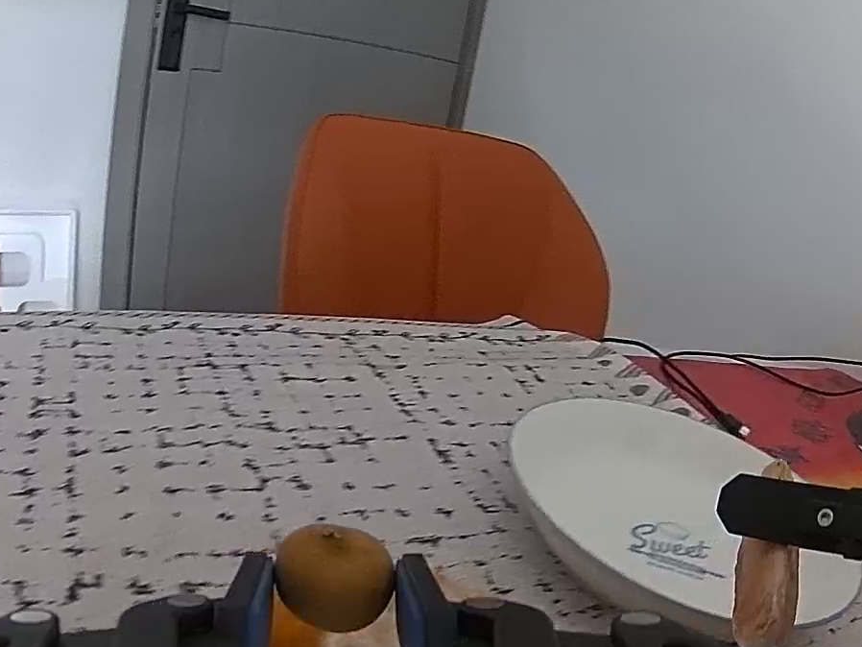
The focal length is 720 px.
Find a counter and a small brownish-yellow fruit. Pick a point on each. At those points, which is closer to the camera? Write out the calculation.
Counter: pixel (58, 431), depth ≈ 35.6 cm
Small brownish-yellow fruit: pixel (334, 576), depth ≈ 13.6 cm
Depths: 13.6 < 35.6
Closer to the camera: small brownish-yellow fruit
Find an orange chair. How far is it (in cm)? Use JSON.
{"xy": [441, 231], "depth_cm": 88.7}
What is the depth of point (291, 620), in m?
0.223
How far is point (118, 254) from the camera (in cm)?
165.4
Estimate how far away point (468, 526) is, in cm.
34.3
